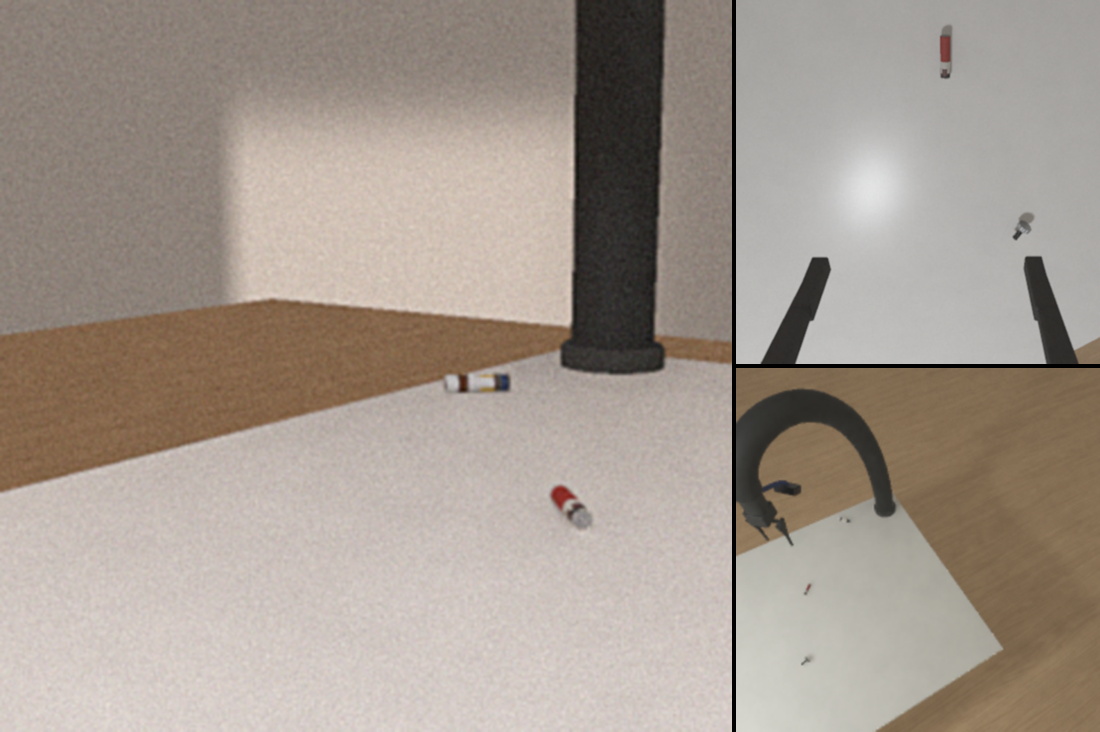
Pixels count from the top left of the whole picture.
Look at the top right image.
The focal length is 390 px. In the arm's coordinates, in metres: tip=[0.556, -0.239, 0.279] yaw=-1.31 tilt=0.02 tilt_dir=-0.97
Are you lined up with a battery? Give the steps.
Battery: at (945, 57)
Going straight down, the gripper lands at: (938, 42)
Offset right in the picture ≈ 0.007 m
Offset up in the picture ≈ -0.012 m
Picture right, in the arm's axes = (cos(yaw), sin(yaw)) = (cos(-1.31), sin(-1.31)) = (0.258, -0.966)
Picture up, in the arm's axes = (-sin(yaw), cos(yaw)) = (0.966, 0.258)
Move = offset right × picture right + offset up × picture up = 0.007 × (0.258, -0.966) + (-0.012) × (0.966, 0.258) = (-0.010, -0.010) m
Target = tip + move = (0.556, -0.239) + (-0.010, -0.010) = (0.546, -0.249) m
Distance to move = √((-0.010)² + (-0.010)²) = 0.014 m
Lined up (within 0.02 m)? 0.014 < 0.02, so yes
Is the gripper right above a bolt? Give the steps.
Bolt: at (1021, 228)
Going straight down, the gripper lands at: (938, 42)
Offset right in the picture ≈ 0.101 m
Offset up in the picture ≈ -0.237 m
Picture right, in the arm's axes = (cos(yaw), sin(yaw)) = (cos(-1.31), sin(-1.31)) = (0.258, -0.966)
Picture up, in the arm's axes = (-sin(yaw), cos(yaw)) = (0.966, 0.258)
Move = offset right × picture right + offset up × picture up = 0.101 × (0.258, -0.966) + (-0.237) × (0.966, 0.258) = (-0.203, -0.159) m
Target = tip + move = (0.556, -0.239) + (-0.203, -0.159) = (0.353, -0.398) m
Distance to move = √((-0.203)² + (-0.159)²) = 0.258 m
Lined up (within 0.02 m)? 0.258 ≥ 0.02, so no
